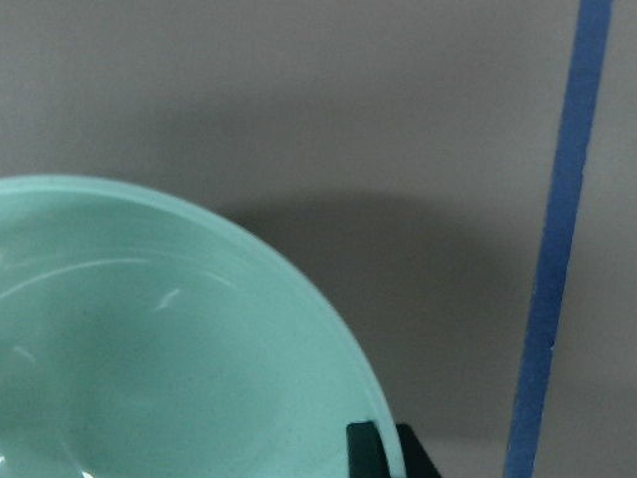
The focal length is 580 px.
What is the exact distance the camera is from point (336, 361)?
0.579 feet

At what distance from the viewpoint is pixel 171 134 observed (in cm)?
19.1

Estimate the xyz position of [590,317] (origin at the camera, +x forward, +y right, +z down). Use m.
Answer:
(0.188, 0.090, 0.026)

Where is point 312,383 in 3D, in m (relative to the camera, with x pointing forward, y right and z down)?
(0.182, -0.002, 0.046)

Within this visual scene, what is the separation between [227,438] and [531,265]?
0.116 metres

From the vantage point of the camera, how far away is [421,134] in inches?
7.26

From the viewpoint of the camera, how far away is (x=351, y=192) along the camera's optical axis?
7.43 inches

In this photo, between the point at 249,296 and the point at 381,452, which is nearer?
the point at 381,452

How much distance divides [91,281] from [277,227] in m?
0.061

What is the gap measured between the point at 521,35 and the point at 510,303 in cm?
8.5

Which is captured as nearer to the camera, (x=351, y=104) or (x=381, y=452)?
(x=381, y=452)

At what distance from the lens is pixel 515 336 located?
191 mm

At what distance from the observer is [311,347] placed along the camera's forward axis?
182 millimetres

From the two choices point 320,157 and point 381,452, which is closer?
point 381,452

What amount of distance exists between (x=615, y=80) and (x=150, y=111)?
0.484ft

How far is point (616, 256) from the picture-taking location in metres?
0.185

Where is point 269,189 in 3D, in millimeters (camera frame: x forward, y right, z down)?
(191, -16, -16)

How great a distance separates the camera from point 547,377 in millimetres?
192

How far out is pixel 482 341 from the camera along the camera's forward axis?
0.192 meters

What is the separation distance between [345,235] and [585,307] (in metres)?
0.083

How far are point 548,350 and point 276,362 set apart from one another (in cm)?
9.1
